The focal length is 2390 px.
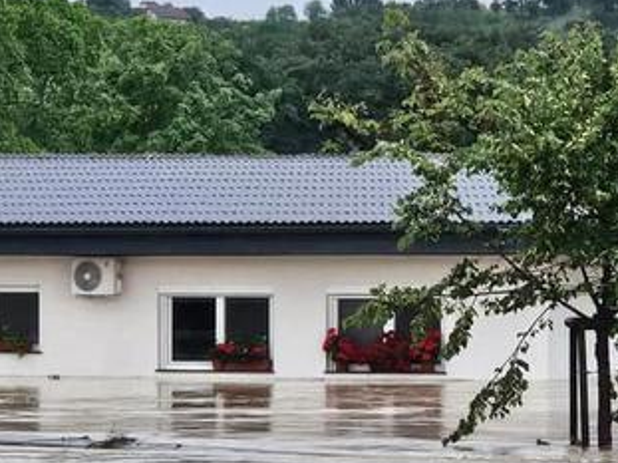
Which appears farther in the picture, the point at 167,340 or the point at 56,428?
the point at 167,340

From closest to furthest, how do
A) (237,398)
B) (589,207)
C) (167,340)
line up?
(589,207) < (237,398) < (167,340)

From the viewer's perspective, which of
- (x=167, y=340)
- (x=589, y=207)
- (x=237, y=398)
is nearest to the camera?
(x=589, y=207)

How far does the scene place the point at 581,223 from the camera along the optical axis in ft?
79.4

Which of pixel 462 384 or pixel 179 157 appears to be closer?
pixel 462 384

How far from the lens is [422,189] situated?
24.9m

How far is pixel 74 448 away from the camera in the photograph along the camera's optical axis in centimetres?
2548

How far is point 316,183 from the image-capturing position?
4790 cm

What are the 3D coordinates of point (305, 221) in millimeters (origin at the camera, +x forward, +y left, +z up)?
(44984, 74, 187)

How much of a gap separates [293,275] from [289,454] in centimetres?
2108

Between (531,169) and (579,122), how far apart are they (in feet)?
2.22

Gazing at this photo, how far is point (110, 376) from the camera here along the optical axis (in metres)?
46.0

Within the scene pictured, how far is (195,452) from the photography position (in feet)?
81.6

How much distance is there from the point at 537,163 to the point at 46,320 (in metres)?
24.0

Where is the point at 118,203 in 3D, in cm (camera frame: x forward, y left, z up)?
(4743, 378, 55)

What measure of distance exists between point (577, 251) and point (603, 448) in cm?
230

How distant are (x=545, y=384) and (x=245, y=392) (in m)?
5.94

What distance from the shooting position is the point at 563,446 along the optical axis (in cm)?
2586

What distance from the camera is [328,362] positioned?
45254 mm

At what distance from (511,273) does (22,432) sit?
661 centimetres

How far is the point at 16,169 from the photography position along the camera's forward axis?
165 feet

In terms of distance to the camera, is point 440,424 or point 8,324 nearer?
point 440,424

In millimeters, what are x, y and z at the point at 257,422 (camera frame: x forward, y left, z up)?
(30583, 661, -2442)
